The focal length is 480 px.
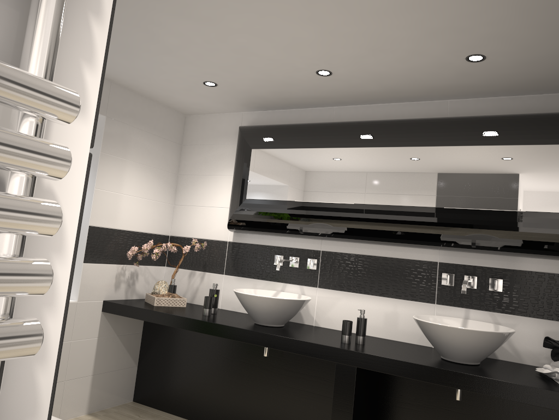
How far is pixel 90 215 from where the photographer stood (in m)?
3.62

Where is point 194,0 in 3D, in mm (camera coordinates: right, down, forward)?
(-420, -951, 2379)

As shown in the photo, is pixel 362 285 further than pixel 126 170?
No

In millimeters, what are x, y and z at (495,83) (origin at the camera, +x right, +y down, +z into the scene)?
(1339, -685, 3001)

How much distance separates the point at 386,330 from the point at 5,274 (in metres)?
3.32

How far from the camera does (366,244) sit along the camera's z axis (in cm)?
350

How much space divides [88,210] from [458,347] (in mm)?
2712

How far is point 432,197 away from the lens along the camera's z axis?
3067mm

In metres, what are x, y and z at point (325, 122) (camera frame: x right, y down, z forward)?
(0.36, -0.56, 3.81)

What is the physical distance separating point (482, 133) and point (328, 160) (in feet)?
3.35

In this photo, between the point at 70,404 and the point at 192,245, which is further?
the point at 192,245

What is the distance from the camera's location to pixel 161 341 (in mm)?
4007

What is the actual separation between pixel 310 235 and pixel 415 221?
81 cm

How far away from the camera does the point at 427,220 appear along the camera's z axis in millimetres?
3073

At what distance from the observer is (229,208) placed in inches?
153

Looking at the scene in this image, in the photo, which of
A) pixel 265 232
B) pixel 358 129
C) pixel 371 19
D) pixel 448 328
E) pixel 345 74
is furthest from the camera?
pixel 265 232

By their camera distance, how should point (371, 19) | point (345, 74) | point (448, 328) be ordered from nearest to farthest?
1. point (371, 19)
2. point (448, 328)
3. point (345, 74)

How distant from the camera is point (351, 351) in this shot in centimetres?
276

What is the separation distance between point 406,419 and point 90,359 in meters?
2.32

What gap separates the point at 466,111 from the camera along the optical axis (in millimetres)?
3305

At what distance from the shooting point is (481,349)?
103 inches

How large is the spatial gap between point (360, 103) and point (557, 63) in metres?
1.35

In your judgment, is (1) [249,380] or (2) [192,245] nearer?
(1) [249,380]
